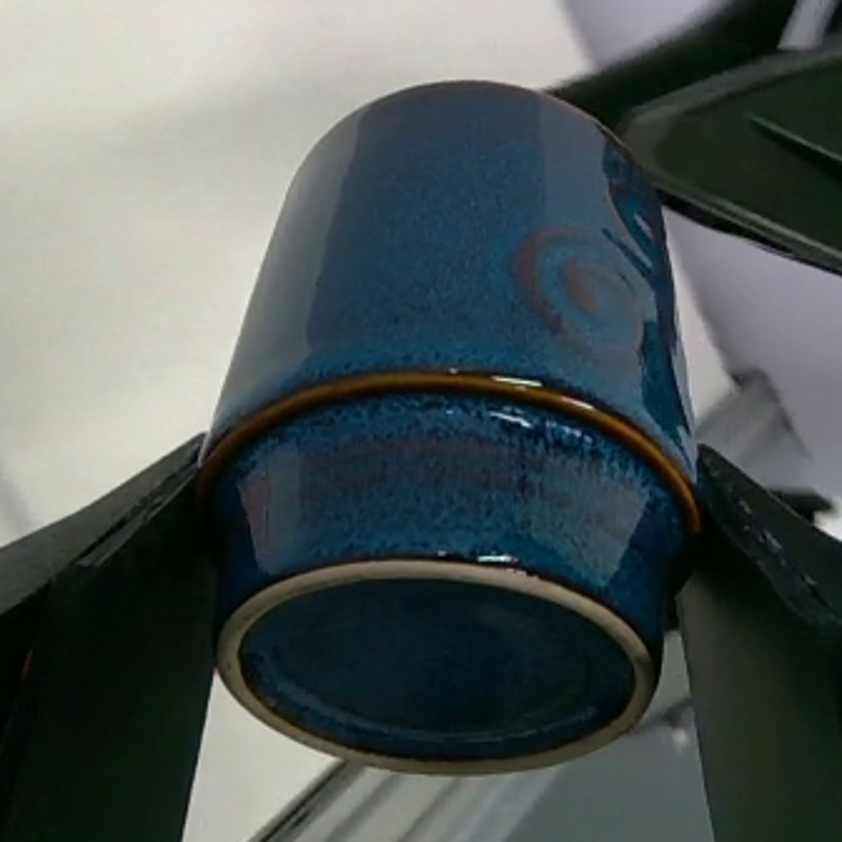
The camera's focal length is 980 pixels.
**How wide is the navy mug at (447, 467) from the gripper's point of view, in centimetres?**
6 centimetres

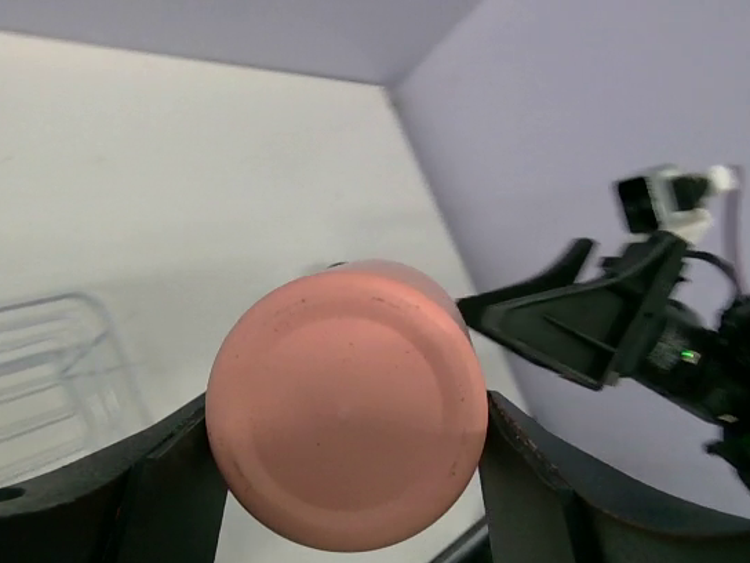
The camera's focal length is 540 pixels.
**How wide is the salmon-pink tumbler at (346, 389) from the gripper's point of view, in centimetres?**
6 centimetres

